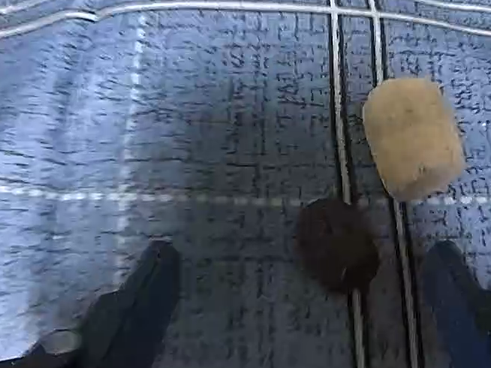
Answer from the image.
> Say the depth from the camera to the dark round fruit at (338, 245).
12.1cm
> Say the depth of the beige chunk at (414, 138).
12.6cm
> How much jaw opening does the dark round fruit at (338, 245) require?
2.3cm
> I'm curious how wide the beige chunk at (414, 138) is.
2.7cm
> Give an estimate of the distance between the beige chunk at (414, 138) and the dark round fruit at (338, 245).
3.6cm
